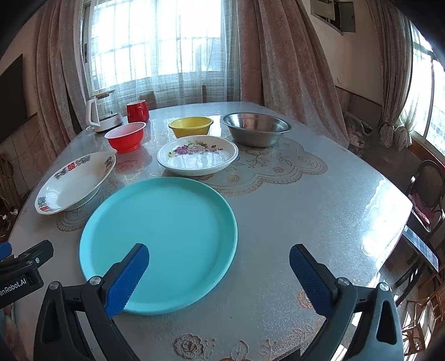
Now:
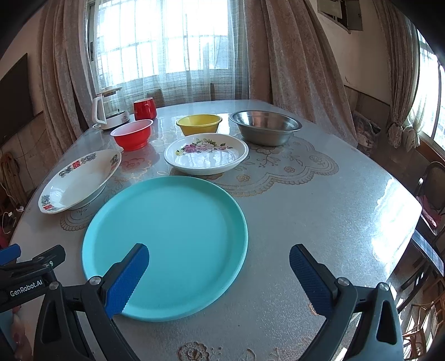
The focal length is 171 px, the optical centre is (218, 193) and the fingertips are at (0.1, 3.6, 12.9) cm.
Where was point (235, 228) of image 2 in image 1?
[225, 226]
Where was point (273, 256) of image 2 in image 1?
[263, 251]
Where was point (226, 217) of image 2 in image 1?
[217, 216]
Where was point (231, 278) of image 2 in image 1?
[222, 273]
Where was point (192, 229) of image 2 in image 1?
[184, 227]
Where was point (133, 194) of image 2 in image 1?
[127, 195]
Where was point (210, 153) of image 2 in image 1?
[201, 155]
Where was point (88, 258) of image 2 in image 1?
[86, 258]
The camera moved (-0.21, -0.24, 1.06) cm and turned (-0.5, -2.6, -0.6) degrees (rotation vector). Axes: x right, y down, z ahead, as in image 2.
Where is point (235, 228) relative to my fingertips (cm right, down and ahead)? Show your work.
Match in image 1: (225, 226)
Lens distortion: small
Corrected for the turn = (225, 226) rotated by (0.5, 2.6, 0.6) degrees = (232, 225)
Disparity in x = 232 - 235 = -3 px, too small to triangulate
Estimated depth ≈ 18.8 cm
Right of the camera = (x - centre x) × depth / focal length = (235 - 218) × 18.8 / 171 = 1.9 cm
Down from the camera = (y - centre y) × depth / focal length = (228 - 193) × 18.8 / 171 = 3.8 cm
Offset = (right, down, depth) - fingertips = (1.9, 3.8, 18.8) - (0.1, 3.6, 12.9) = (1.8, 0.2, 5.9) cm
Is that point where the fingertips would close? no
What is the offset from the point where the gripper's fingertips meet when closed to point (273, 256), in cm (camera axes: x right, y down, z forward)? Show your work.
Match in image 1: (263, 251)
Lens distortion: small
Corrected for the turn = (263, 251) rotated by (0.5, 2.6, 0.6) degrees = (271, 251)
Disparity in y = 251 - 256 = -5 px, too small to triangulate
Estimated depth ≈ 16.8 cm
Right of the camera ≈ 5.9 cm
Down from the camera ≈ 6.7 cm
Offset = (right, down, depth) - fingertips = (5.9, 6.7, 16.8) - (0.1, 3.6, 12.9) = (5.8, 3.1, 3.9) cm
Is that point where the fingertips would close? no
